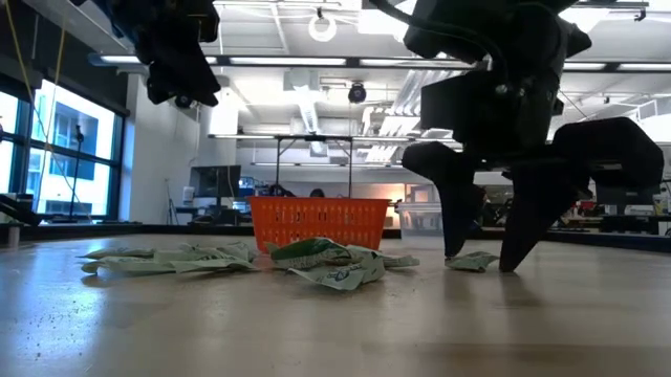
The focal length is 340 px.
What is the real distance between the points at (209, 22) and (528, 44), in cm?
37.2
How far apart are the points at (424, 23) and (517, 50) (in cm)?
8.0
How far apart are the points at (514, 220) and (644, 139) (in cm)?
8.5
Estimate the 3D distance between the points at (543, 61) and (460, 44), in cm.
6.4
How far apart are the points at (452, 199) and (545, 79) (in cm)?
11.6
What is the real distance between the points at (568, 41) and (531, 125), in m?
0.098
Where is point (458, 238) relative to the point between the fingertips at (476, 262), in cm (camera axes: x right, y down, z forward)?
-0.5, -1.5, 2.4
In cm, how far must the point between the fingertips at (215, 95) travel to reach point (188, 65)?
4.5
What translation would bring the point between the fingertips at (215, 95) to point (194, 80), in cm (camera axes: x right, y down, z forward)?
-3.3, -2.5, 1.9
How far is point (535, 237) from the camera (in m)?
0.245
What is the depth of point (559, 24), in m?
0.269
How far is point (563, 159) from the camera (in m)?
0.210
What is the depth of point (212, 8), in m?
0.427
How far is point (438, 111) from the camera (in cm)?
24.4
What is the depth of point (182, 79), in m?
0.423
